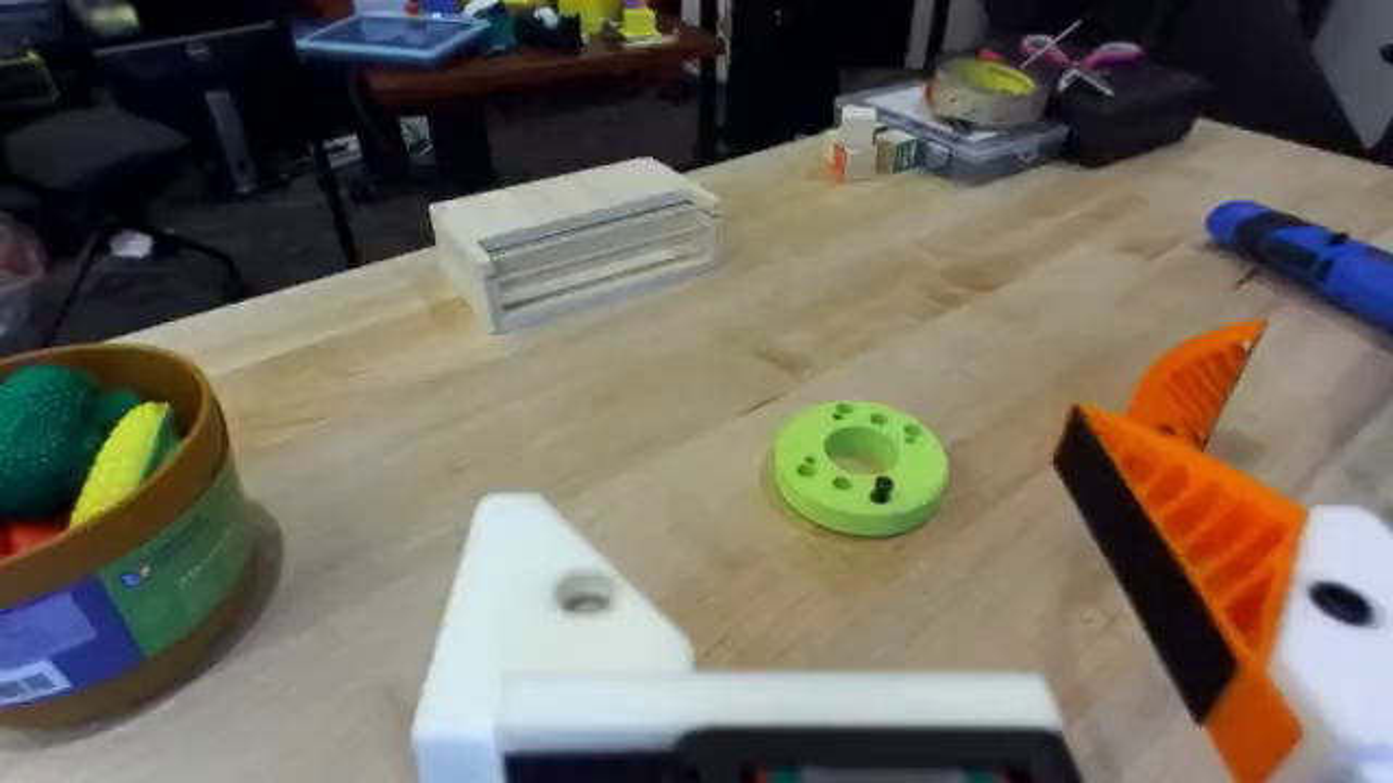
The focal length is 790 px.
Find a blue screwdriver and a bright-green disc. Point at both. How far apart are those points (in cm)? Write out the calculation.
Blue screwdriver: at (1307, 246), depth ≈ 56.2 cm
Bright-green disc: at (858, 462), depth ≈ 42.7 cm
Gap in the image plane ≈ 37.5 cm
Depth gap = 56.2 - 42.7 = 13.5 cm
Straight-line distance = √(gap in the image plane² + depth gap²) = √(37.5² + 13.5²) = 39.9 cm
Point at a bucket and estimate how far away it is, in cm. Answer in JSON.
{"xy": [90, 542], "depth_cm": 26.4}
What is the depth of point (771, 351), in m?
0.516
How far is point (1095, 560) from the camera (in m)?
0.375
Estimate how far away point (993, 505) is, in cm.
40.4
